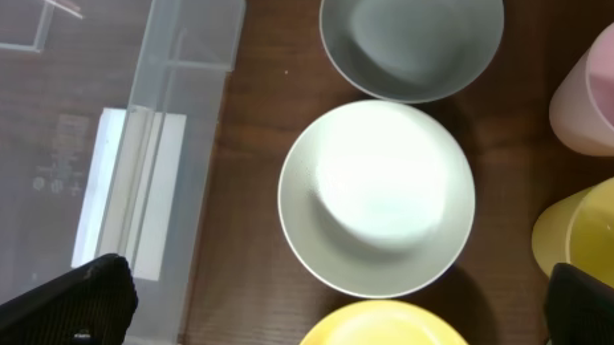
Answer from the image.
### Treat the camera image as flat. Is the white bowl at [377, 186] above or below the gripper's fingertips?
Above

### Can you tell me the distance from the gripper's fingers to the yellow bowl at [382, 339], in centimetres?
21.7 cm

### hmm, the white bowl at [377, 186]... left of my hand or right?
Right

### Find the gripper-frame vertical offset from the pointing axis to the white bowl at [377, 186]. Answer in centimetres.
8.7 cm down

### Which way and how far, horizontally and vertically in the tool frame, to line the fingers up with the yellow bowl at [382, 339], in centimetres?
3.2 cm right, then 16.9 cm down

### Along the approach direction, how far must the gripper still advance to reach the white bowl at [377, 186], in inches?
7.5 in

